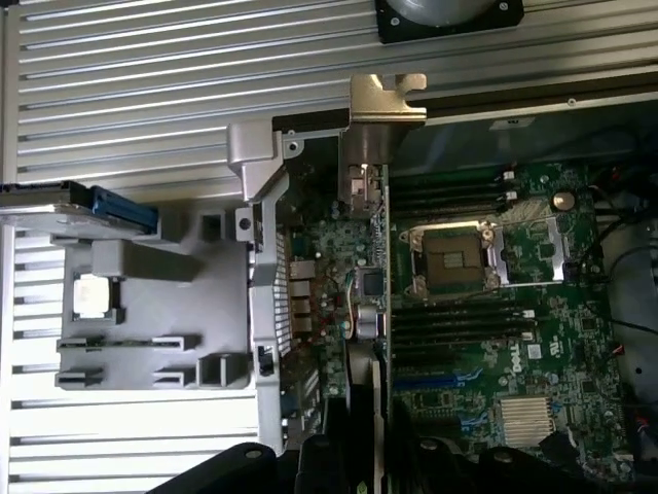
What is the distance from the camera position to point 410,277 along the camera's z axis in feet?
1.347

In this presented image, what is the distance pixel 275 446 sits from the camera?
260 mm

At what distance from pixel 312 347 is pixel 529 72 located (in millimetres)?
380

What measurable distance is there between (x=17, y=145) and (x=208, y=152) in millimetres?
254

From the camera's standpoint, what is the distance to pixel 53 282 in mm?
478

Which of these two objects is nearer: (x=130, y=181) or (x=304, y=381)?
(x=304, y=381)

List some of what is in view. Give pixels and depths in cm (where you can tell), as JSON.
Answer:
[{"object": "processor socket", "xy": [451, 257], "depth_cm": 40.7}, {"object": "motherboard", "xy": [536, 340], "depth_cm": 39.0}, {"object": "gpu", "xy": [367, 320]}]

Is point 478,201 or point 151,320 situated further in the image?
point 151,320

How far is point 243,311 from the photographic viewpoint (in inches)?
17.40

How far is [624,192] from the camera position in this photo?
0.406m

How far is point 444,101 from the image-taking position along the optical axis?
274 mm

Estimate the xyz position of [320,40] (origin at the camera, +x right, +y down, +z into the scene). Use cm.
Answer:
(-0.9, -24.9, 47.4)

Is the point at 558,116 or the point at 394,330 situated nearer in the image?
the point at 558,116

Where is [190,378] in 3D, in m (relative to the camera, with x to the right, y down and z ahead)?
(-0.146, 0.134, 0.427)

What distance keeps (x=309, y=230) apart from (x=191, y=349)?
0.183 metres

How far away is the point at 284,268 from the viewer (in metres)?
0.383

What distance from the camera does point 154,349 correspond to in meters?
0.419

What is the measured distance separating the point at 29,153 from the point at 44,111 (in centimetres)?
5.7
